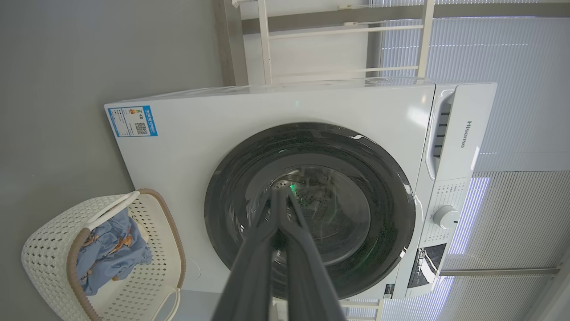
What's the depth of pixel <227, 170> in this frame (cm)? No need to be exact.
Maybe 44 centimetres.
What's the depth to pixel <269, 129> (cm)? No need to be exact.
About 42 centimetres.
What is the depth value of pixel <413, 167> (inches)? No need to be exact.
I'd say 17 inches.
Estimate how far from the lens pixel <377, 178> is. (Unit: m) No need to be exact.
Maybe 0.42 metres.
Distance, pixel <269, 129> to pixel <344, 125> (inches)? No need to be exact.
Around 6 inches.
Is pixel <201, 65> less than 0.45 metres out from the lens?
no
